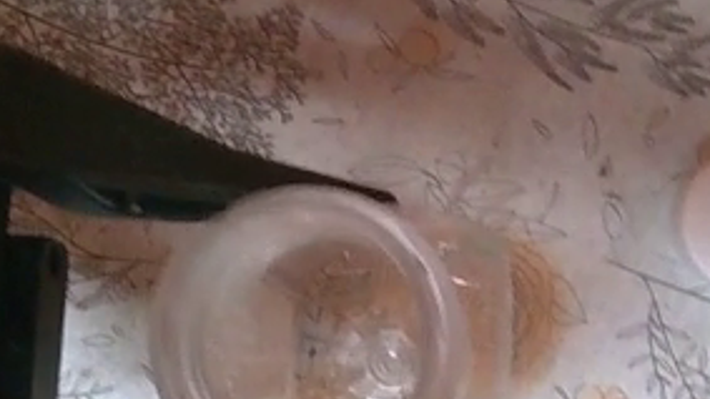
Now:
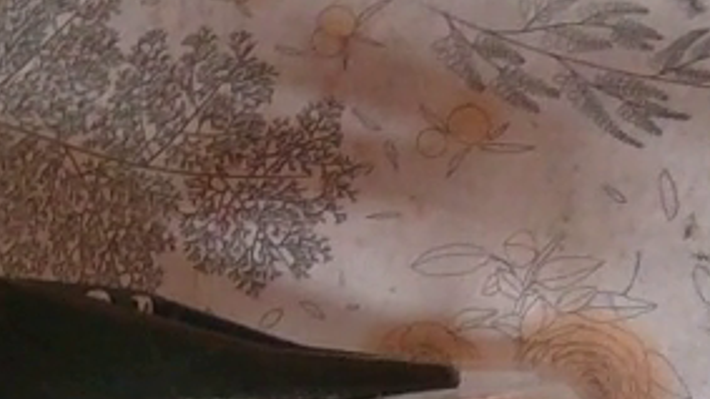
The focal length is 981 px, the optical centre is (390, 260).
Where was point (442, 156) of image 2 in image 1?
[390, 74]
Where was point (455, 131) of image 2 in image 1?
[404, 53]
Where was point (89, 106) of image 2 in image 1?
out of view
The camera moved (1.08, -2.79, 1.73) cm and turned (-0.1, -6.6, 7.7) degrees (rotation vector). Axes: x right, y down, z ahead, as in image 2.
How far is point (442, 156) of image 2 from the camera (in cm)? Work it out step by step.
Match in image 1: (390, 74)
Lens distortion: small
Corrected for the turn = (390, 74) rotated by (0.1, 6.6, -7.7) degrees = (478, 65)
Shift in y = 65 - 156 = -91 px
Pixels from centre = 65 - 260 = -195 px
Depth = (focal length * move down - pixels from centre * move ahead) / shift = (981 * (-2.79) - (-195) * 1.73) / (-91) = (-2736.99 - (-337.35)) / (-91) = -2399.64 / (-91) = 26.4 cm
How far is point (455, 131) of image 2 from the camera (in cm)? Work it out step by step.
Match in image 1: (404, 53)
Lens distortion: small
Corrected for the turn = (404, 53) rotated by (0.1, 6.6, -7.7) degrees = (489, 42)
Shift in y = 42 - 131 = -89 px
Pixels from centre = 42 - 260 = -218 px
Depth = (focal length * move down - pixels from centre * move ahead) / shift = (981 * (-2.79) - (-218) * 1.73) / (-89) = (-2736.99 - (-377.14)) / (-89) = -2359.85 / (-89) = 26.5 cm
